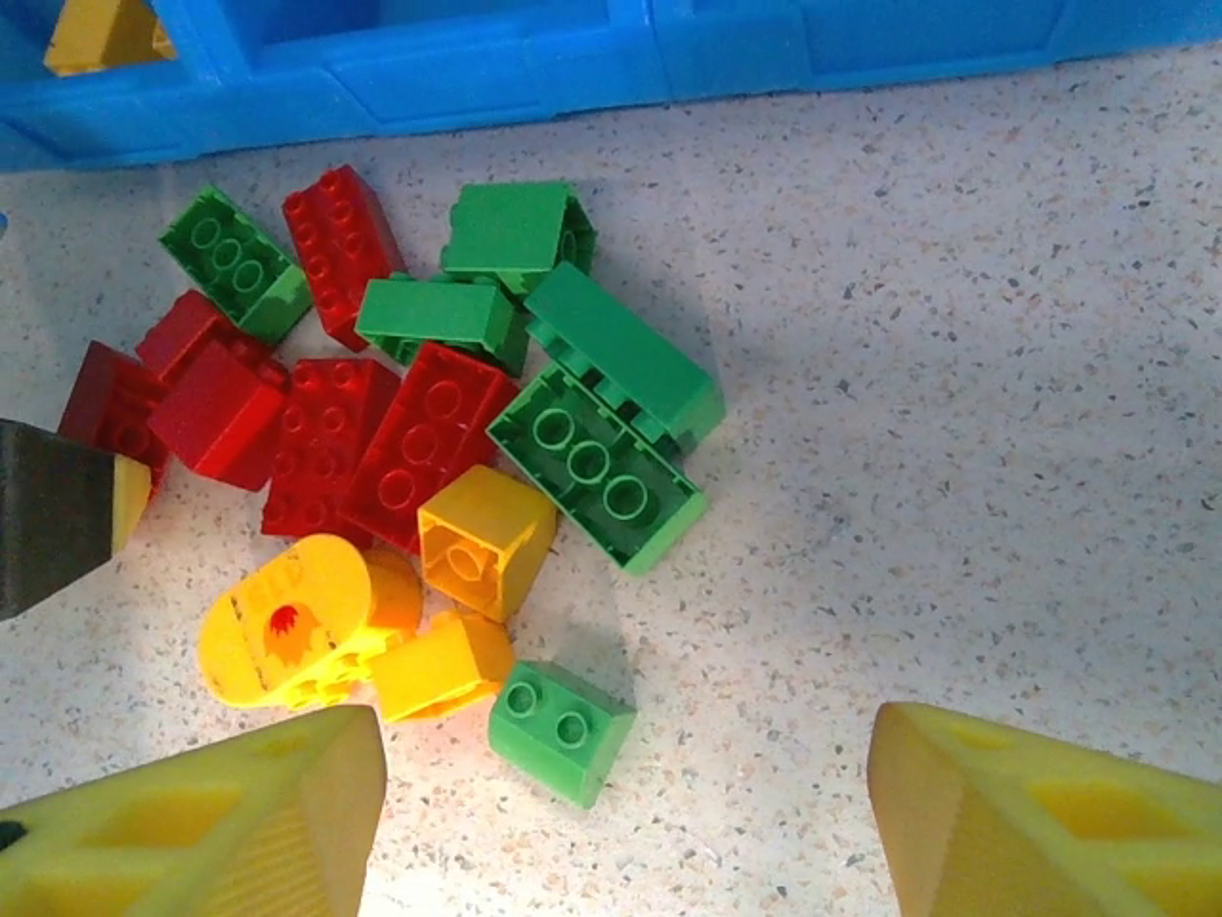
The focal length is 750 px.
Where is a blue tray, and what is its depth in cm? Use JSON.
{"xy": [270, 71], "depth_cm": 25.1}
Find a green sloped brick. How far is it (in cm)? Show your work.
Position in the image: (583, 325)
Opposite edges: (537, 290), (709, 433)
Size in the image = sqrt((709 - 537)^2 + (433 - 290)^2) = 224 px
Actual size: about 6.8 cm
Distance from the camera = focal length * actual size / size in the image = 750 * 6.8 / 224 = 22.8 cm
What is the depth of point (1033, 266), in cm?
22.4
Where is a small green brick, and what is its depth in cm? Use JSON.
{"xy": [235, 262], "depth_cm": 28.1}
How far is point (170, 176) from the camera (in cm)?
33.4
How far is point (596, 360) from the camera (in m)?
0.219
